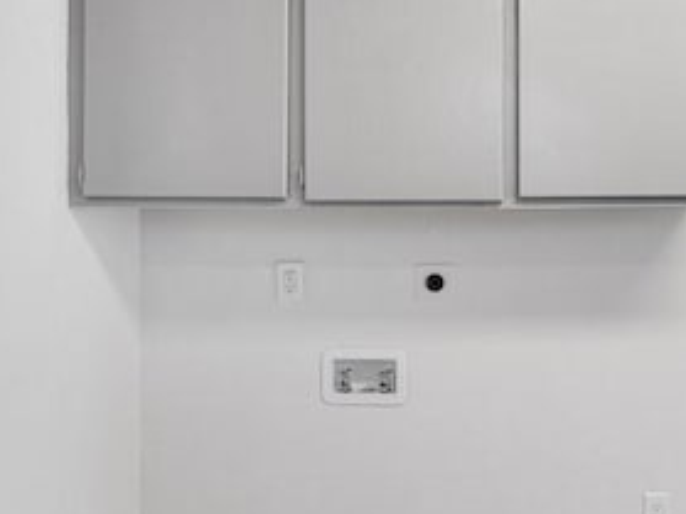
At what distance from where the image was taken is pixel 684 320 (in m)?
2.97

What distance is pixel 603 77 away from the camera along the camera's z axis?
254 centimetres

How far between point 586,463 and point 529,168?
3.27ft

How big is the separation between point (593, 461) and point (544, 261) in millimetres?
625

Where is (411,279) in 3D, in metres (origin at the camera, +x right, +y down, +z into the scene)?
(0.21, 0.07, 3.06)

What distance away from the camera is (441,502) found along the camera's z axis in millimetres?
3097

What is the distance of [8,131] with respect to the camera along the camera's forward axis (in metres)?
2.34

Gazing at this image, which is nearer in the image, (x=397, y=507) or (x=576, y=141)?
(x=576, y=141)

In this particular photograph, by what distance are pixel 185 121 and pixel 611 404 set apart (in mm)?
1484

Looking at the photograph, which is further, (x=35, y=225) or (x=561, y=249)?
(x=561, y=249)

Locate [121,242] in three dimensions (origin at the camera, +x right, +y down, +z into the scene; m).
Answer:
(-0.62, -0.04, 3.02)

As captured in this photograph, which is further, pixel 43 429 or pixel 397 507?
pixel 397 507

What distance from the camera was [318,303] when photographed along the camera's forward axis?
311 cm

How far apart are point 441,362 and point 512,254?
39cm

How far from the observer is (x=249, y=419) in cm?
316

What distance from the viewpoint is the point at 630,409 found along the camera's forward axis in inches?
118

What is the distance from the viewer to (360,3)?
262 cm

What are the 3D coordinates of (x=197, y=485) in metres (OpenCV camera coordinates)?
(-0.43, 0.69, 3.19)

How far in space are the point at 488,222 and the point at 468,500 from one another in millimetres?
847

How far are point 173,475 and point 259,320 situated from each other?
21.3 inches

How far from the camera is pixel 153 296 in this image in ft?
10.4
